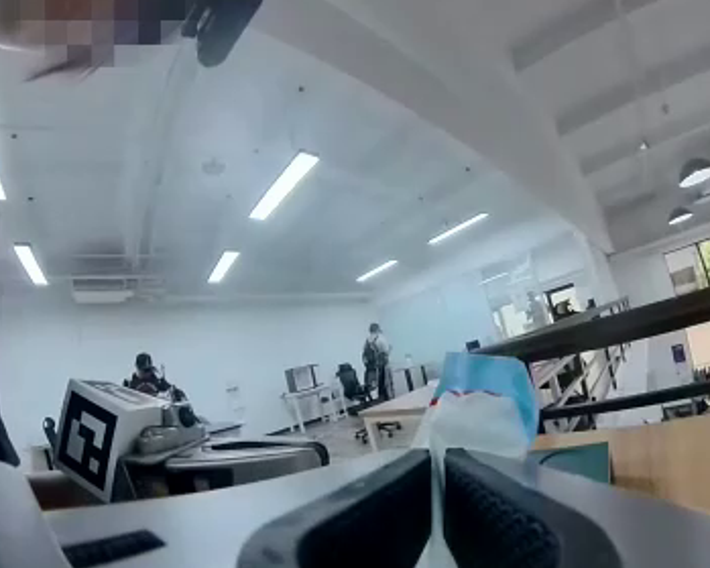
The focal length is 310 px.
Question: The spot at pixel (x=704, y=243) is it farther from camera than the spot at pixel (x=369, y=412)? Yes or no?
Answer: yes

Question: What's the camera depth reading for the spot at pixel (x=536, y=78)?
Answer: 289 cm

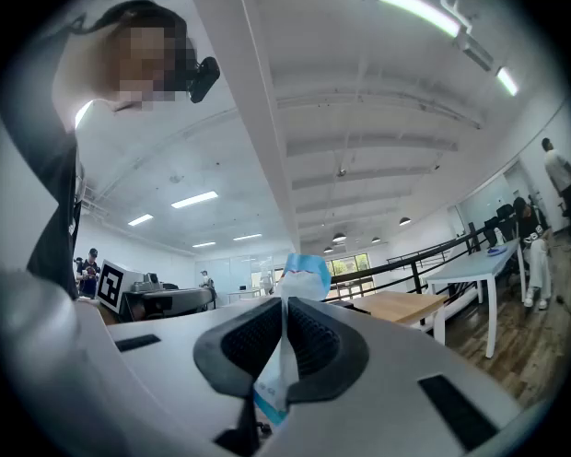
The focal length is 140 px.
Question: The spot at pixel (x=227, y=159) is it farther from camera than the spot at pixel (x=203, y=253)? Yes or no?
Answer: no

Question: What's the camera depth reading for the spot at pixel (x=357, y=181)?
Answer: 456 cm

